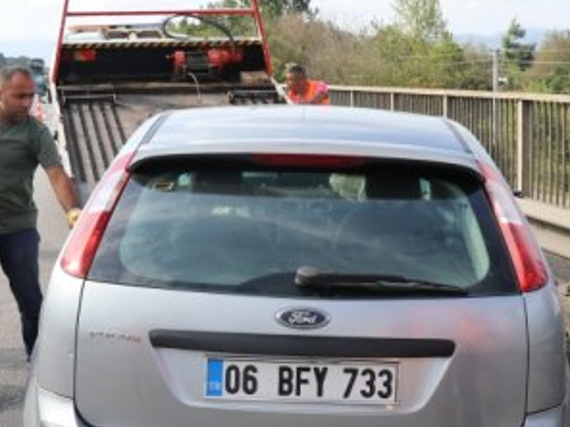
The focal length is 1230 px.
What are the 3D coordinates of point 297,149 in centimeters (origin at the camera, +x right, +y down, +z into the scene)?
(4, -21, 393)

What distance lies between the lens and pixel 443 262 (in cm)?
376

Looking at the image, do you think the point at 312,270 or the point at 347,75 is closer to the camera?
the point at 312,270

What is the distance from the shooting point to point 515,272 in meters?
3.76

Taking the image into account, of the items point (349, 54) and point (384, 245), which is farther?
point (349, 54)

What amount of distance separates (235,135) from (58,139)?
6.13 m

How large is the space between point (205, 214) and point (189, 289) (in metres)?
0.30

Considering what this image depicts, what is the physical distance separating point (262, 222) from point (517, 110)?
771cm

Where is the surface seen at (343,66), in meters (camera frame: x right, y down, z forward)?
(1.77, -4.45, 37.26)

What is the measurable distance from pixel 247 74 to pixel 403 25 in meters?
48.9

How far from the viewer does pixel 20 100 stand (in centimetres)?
632

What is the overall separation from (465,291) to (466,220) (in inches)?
11.4

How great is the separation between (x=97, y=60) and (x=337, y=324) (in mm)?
9321

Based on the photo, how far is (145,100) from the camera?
11435mm

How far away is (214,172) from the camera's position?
397cm

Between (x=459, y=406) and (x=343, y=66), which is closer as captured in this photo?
(x=459, y=406)

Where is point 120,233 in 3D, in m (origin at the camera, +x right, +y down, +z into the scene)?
(-0.52, 0.06, 3.87)

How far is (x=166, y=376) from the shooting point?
3.61m

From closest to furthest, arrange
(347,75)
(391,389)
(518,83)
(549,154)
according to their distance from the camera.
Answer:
(391,389)
(549,154)
(347,75)
(518,83)

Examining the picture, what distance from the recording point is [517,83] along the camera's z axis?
4226 cm

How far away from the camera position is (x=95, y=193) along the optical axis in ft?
13.5

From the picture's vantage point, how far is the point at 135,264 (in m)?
3.78

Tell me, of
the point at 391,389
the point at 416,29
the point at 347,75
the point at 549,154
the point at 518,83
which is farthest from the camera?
the point at 416,29
